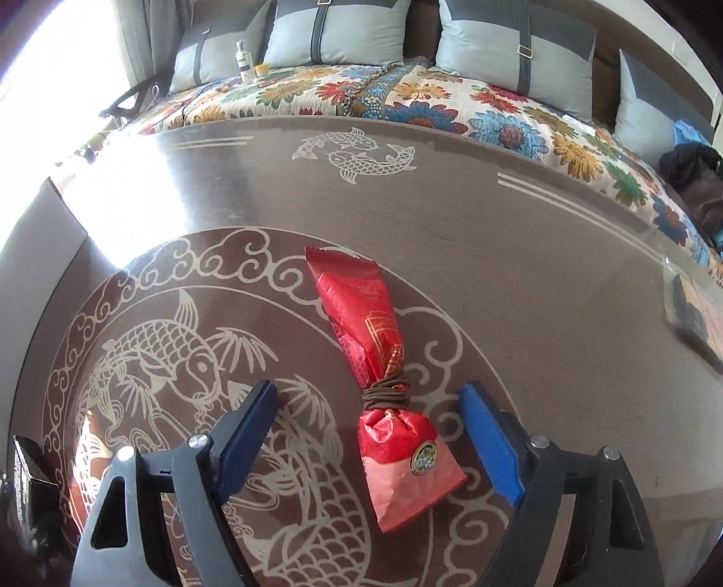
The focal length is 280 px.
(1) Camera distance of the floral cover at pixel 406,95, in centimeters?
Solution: 47 centimeters
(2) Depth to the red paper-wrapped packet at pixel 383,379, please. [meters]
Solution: 0.10 meters
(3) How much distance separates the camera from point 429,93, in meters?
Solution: 0.48 meters
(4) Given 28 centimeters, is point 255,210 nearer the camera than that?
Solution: yes
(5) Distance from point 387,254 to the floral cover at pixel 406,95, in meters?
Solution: 0.55 meters
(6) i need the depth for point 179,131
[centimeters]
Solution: 30 centimeters
